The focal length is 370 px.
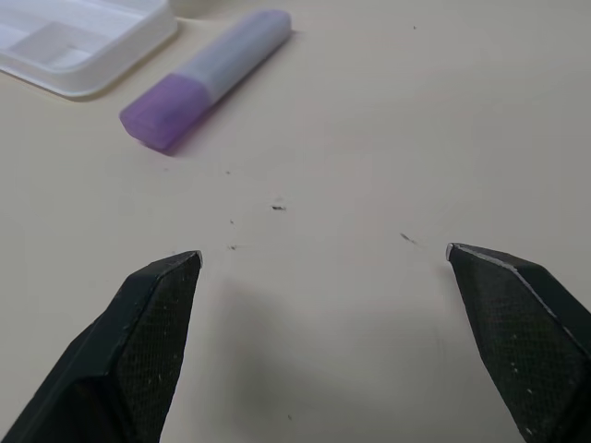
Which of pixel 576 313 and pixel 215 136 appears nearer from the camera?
pixel 576 313

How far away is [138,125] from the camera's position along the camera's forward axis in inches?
6.32

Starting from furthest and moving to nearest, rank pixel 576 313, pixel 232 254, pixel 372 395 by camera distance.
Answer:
pixel 232 254 → pixel 372 395 → pixel 576 313

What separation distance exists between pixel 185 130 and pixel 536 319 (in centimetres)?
15.2

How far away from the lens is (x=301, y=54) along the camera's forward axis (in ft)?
0.639

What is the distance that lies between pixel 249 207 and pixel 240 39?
10.2cm

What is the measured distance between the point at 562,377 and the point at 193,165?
0.141 m

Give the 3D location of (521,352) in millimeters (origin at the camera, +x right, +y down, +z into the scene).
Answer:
(46, 26, 71)

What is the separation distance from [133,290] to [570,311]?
81 mm

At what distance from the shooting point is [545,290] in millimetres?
68

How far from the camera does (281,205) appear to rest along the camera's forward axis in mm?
145

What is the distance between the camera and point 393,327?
104 millimetres

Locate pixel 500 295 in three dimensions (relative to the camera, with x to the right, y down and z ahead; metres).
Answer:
(0.046, 0.016, 0.079)

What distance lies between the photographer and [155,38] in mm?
216

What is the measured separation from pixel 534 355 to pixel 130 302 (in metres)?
0.076

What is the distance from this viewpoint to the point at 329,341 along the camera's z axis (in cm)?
10.7

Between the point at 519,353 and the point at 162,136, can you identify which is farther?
the point at 162,136

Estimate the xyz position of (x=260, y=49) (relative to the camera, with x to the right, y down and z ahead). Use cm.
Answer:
(-1.6, -9.2, 19.2)

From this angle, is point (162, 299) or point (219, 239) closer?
point (162, 299)

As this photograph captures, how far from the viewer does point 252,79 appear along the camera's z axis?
18.6 cm

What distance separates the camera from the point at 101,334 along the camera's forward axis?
61mm

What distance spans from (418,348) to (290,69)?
0.149 metres

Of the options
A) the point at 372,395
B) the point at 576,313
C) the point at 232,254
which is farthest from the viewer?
the point at 232,254
